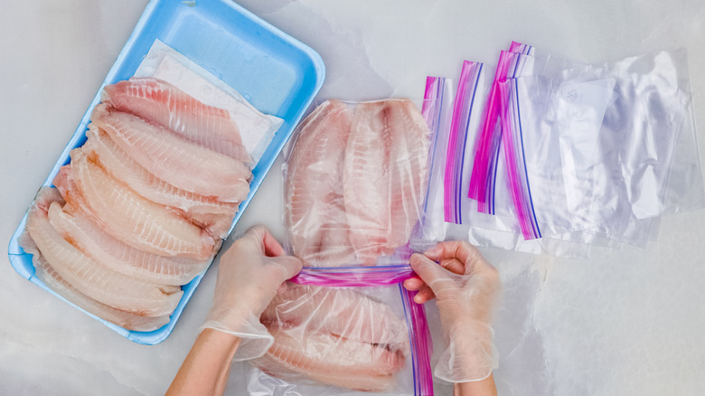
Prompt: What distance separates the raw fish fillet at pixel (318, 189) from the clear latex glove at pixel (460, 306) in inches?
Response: 7.9

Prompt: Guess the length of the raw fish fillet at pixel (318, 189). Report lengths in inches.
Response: 7.2

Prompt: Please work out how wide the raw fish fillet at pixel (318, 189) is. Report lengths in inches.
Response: 2.5

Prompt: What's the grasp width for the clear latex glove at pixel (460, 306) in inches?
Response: 3.4

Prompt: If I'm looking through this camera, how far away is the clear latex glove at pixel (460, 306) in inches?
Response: 21.2

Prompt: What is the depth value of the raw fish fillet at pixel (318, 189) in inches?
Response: 23.1

